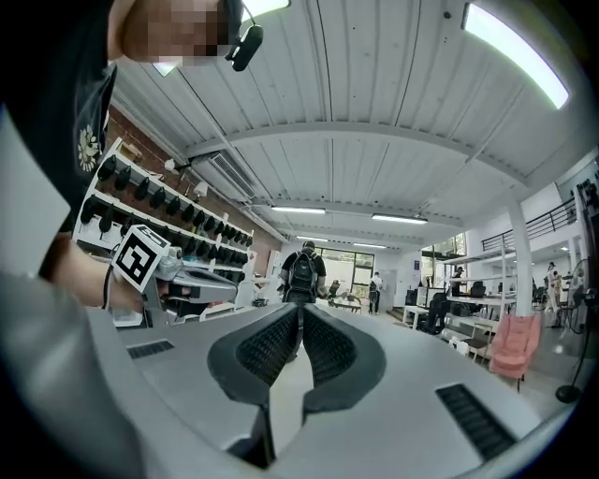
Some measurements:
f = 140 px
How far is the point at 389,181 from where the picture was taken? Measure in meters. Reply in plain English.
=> Judging by eye, the point at 389,181 is 2.11 m from the camera.
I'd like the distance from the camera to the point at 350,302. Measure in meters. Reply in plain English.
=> The depth of the point at 350,302 is 3.33 m.
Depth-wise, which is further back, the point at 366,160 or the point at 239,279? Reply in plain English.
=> Of the point at 366,160 and the point at 239,279, the more distant from the viewpoint is the point at 239,279.
